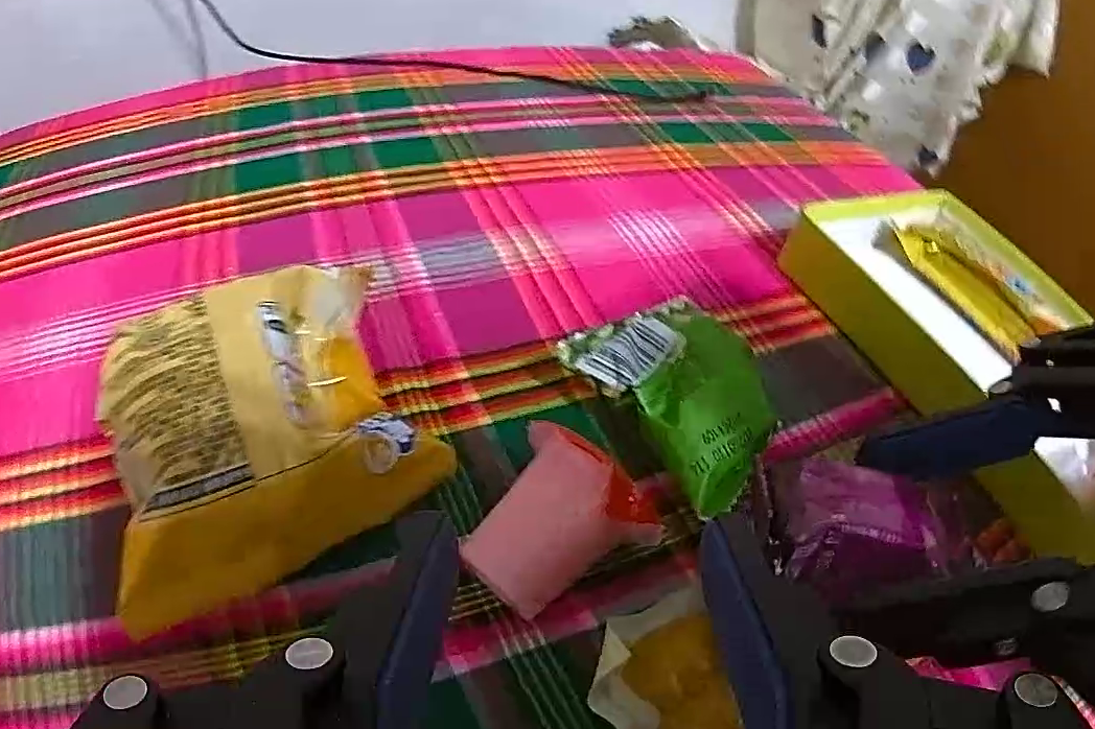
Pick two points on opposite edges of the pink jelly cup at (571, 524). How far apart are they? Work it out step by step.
Real size ≈ 4.7 cm
Edge pixels: (518, 615), (612, 455)
Apparent size = √((612 - 518)² + (615 - 455)²) = 186 px
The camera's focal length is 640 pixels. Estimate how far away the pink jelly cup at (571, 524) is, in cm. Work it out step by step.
Depth = focal length × real size / apparent size = 640 × 4.7 / 186 = 16.2 cm
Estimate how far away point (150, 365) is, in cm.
14.0
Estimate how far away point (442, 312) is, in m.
0.245
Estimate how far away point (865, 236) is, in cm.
32.5
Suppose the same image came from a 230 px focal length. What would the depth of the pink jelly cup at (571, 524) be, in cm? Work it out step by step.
Depth = focal length × real size / apparent size = 230 × 4.7 / 186 = 5.8 cm
